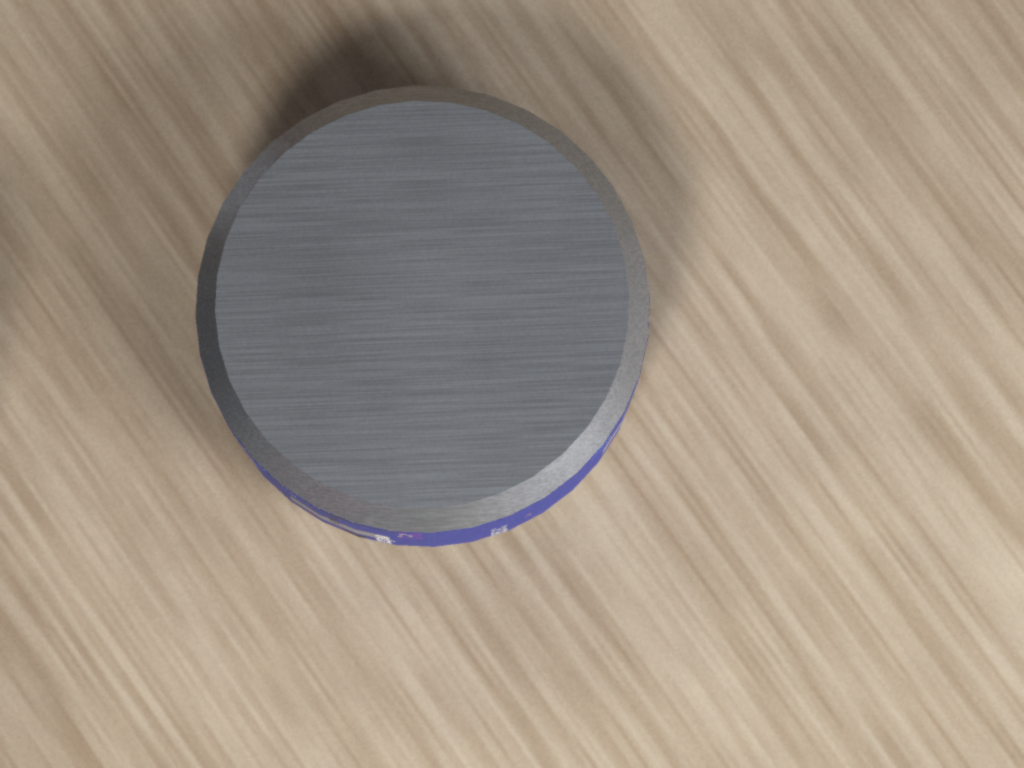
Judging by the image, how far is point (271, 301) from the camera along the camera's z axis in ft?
1.804

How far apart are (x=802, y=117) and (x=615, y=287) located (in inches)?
2.63

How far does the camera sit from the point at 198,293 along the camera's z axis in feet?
1.817

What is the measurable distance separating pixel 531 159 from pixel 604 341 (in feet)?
0.122

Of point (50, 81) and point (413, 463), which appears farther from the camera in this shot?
point (50, 81)

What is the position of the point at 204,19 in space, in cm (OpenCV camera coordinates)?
(-6.2, -7.3, 59.4)

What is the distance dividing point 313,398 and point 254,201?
0.039m

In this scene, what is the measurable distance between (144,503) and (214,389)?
40 millimetres

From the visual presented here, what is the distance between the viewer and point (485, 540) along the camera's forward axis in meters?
0.579

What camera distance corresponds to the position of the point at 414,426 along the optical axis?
546 millimetres

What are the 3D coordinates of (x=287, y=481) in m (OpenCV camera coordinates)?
(-0.042, 0.018, 0.548)

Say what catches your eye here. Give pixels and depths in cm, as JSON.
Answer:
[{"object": "can", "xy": [423, 315], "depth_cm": 55.0}]

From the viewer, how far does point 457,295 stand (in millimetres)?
550

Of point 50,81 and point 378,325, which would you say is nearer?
point 378,325

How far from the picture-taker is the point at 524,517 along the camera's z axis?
0.565m

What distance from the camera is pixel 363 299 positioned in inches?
21.66

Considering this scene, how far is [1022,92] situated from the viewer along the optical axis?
59.3 cm
